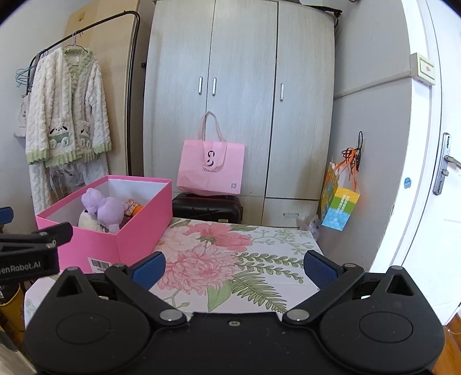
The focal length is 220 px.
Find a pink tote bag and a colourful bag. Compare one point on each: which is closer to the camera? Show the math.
Pink tote bag: pixel (210, 167), depth ≈ 103.1 cm
Colourful bag: pixel (338, 201), depth ≈ 78.6 cm
Depths: 78.6 < 103.1
Closer: colourful bag
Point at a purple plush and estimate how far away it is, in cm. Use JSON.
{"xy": [109, 210], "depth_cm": 38.3}
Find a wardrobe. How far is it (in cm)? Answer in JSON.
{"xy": [255, 63], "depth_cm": 94.5}
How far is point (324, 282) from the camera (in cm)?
10.3
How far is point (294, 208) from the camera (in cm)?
126.4
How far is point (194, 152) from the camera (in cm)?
103.9
